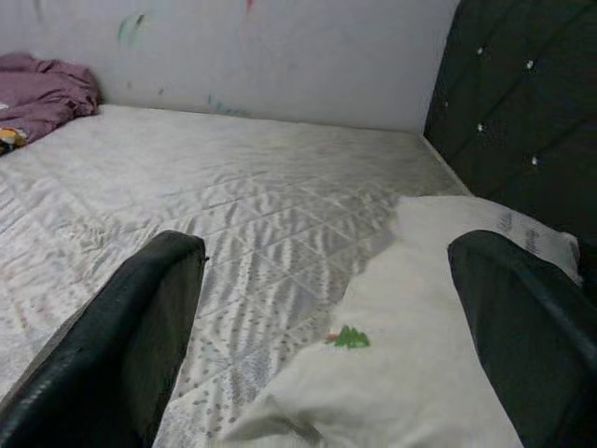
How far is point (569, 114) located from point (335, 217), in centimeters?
I get 48.9 centimeters.
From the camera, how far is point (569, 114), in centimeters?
Somewhere near 70.9 centimeters.
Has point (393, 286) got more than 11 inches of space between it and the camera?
Yes.
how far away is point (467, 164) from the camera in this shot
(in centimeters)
Estimated at 106.7 centimeters.
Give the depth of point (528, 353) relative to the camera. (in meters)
I'd estimate 0.073 meters.
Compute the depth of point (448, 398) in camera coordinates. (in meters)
Roughly 0.342 meters from the viewpoint.
